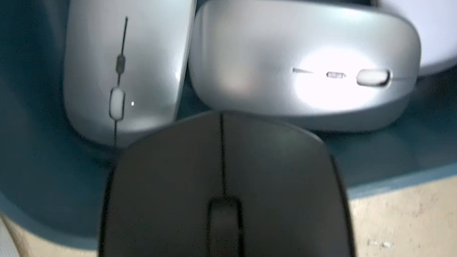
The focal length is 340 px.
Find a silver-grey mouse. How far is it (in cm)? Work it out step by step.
Pixel: (315, 64)
Opposite edges: (190, 55), (417, 74)
Apparent size = sqrt((417 - 190)**2 + (74 - 55)**2) = 228 px
True size ~ 10.8 cm
Depth = focal length * true size / apparent size = 340 * 10.8 / 228 = 16.1 cm
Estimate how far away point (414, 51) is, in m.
0.159
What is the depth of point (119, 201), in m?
0.072
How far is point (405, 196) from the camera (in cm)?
20.0
